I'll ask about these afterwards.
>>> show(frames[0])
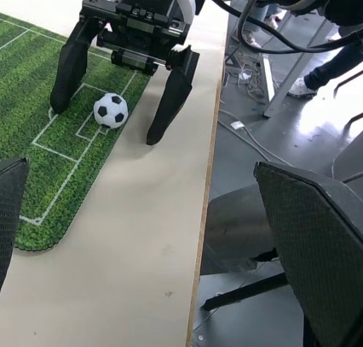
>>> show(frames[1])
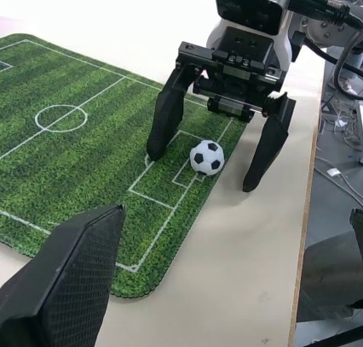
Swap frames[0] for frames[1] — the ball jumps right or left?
Right.
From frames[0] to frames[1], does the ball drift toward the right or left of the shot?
Right.
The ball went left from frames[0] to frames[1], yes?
No.
